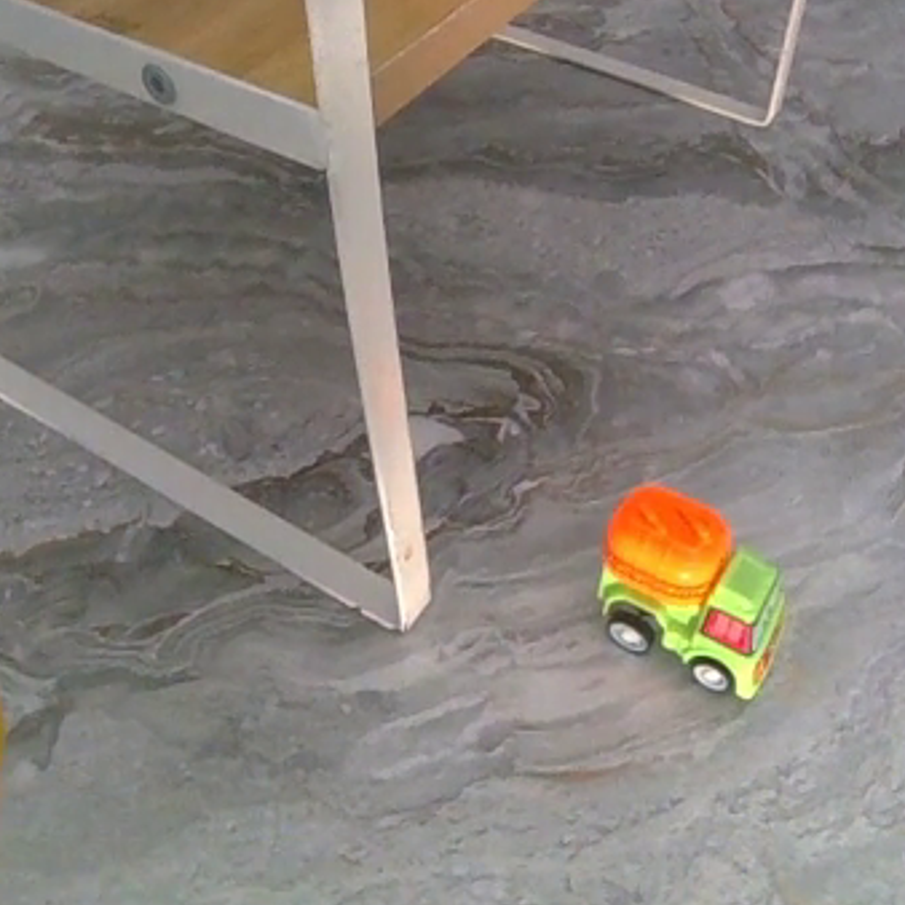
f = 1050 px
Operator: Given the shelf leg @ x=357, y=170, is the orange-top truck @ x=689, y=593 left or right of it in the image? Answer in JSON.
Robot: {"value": "right"}
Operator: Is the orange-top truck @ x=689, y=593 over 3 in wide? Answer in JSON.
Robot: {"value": false}
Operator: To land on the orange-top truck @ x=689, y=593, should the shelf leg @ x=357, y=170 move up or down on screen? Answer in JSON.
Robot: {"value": "down"}
